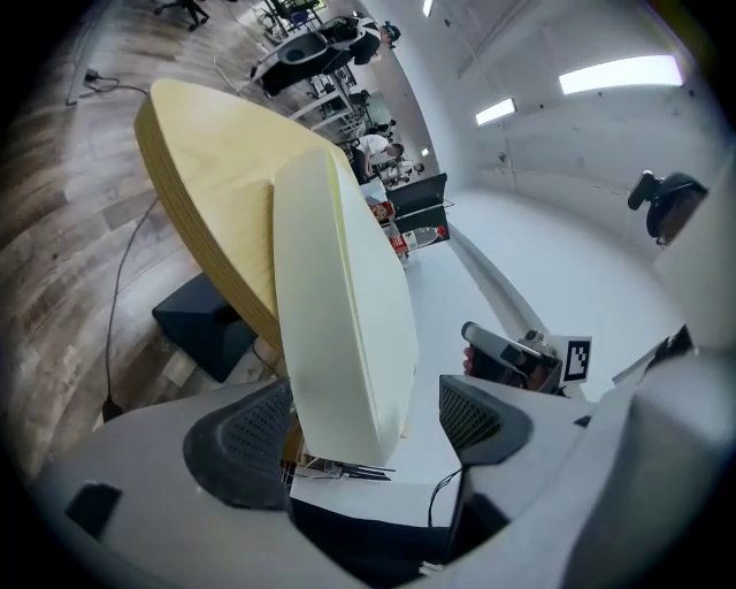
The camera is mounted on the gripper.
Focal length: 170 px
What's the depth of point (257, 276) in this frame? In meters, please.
around 0.105 meters
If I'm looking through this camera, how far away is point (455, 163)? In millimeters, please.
around 3444 millimeters
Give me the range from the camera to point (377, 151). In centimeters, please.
around 230.9 centimeters
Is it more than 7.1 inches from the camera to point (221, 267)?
no
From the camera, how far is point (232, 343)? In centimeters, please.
around 65.1 centimeters
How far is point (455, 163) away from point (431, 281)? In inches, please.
around 151.5 inches
